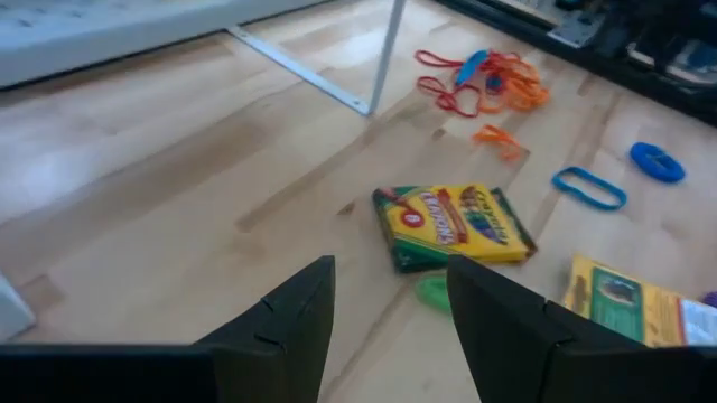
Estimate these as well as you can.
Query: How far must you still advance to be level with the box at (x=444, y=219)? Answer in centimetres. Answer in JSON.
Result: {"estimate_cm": 15.1}
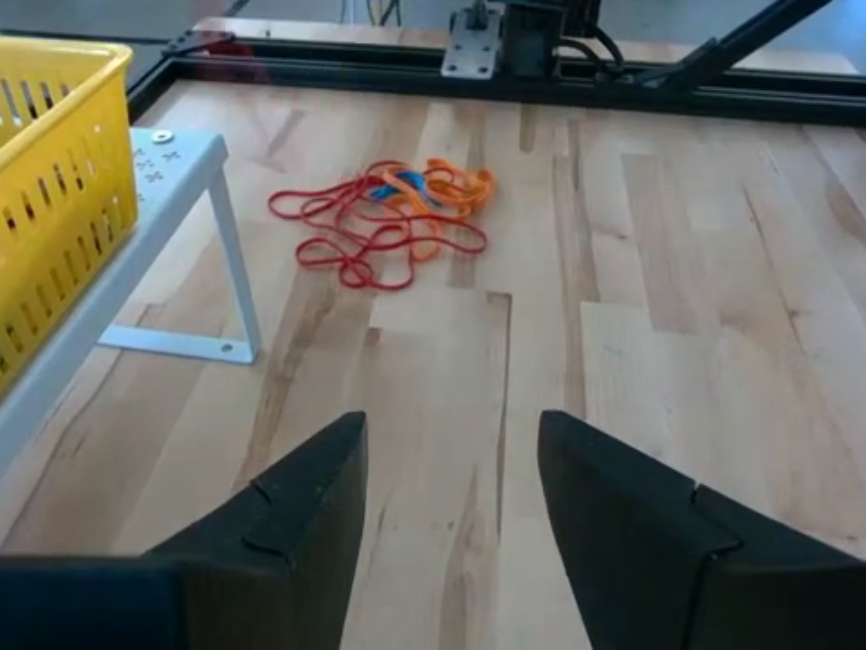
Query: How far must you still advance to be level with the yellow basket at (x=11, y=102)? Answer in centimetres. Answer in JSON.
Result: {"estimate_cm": 10.5}
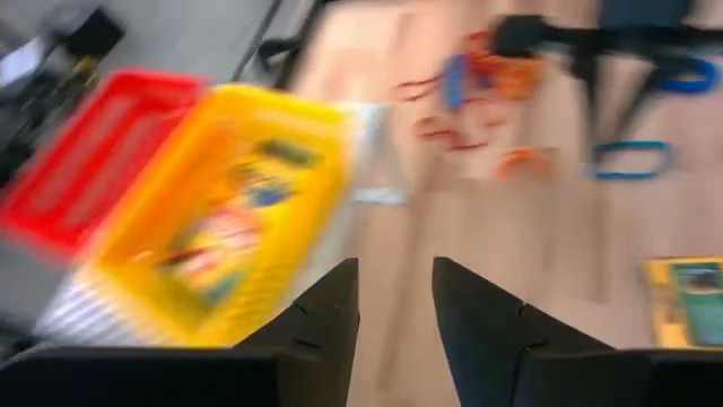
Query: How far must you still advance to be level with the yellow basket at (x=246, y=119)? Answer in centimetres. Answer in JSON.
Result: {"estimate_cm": 15.1}
